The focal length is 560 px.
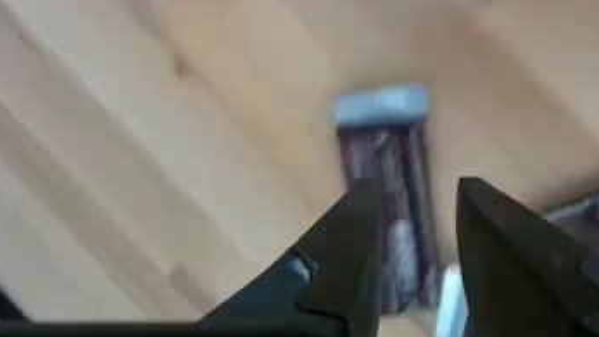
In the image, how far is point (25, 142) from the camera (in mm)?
275

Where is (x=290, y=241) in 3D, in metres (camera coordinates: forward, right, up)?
(0.224, -0.003, -0.028)

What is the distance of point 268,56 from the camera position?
7.73 inches

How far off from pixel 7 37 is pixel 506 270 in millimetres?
242

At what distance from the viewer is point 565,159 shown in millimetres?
161

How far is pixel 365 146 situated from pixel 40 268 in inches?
7.92

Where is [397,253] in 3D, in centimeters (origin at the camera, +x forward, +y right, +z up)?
(19.9, 3.5, -3.0)

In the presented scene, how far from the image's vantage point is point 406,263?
0.20 meters

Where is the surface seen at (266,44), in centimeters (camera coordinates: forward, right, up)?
(19.5, -1.1, 4.3)

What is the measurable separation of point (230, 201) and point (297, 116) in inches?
1.98

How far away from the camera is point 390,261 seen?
201mm

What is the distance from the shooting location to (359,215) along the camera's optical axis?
0.09 m

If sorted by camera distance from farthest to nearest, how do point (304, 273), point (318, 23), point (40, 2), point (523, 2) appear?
point (40, 2) > point (318, 23) > point (523, 2) > point (304, 273)

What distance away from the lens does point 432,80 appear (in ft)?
0.56

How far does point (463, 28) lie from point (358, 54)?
0.04 m

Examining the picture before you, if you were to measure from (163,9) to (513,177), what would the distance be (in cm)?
13.7

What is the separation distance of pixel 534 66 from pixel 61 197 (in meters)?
0.22

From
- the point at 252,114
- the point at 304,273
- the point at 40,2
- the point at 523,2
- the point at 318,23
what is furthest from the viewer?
the point at 40,2

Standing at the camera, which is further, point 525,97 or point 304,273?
point 525,97

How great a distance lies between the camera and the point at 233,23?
197 mm

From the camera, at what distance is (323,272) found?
70 mm

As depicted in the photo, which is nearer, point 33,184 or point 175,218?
point 175,218

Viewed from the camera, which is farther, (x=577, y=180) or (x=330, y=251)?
(x=577, y=180)
